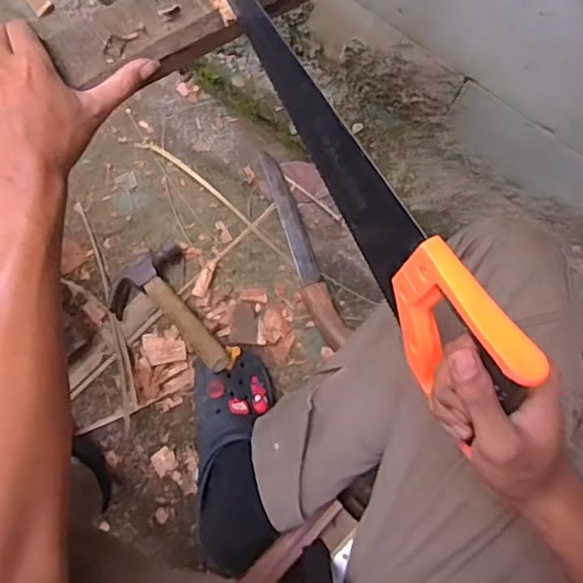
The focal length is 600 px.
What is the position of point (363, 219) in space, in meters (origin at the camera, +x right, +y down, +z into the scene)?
(0.052, -0.054, 0.432)

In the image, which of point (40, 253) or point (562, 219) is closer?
point (40, 253)

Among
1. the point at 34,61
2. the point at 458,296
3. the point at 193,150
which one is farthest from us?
the point at 193,150

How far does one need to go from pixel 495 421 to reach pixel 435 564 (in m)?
0.198

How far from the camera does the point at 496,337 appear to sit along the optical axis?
1.144 ft

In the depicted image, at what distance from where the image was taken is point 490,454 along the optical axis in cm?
36.4

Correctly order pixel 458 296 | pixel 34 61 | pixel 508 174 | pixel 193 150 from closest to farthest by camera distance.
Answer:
pixel 458 296 < pixel 34 61 < pixel 508 174 < pixel 193 150

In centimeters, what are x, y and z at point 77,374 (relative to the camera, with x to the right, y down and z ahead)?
(-28.5, 10.4, 82.0)

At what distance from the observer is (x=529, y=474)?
371 mm

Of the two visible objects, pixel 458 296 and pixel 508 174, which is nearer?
pixel 458 296

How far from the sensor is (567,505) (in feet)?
1.263

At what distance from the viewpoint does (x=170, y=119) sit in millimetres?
942

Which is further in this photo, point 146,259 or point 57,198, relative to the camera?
point 146,259

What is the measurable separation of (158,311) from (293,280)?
0.197 m

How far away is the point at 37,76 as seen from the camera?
1.290ft

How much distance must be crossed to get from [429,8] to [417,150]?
9.81 inches

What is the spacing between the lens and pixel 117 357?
0.837 m

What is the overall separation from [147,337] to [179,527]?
9.55 inches

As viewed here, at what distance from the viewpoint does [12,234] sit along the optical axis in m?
0.377

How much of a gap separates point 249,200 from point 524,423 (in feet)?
2.010

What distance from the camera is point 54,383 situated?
1.173ft

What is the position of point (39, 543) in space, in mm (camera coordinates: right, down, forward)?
(-124, 121, 318)

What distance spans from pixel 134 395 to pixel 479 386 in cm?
57.8
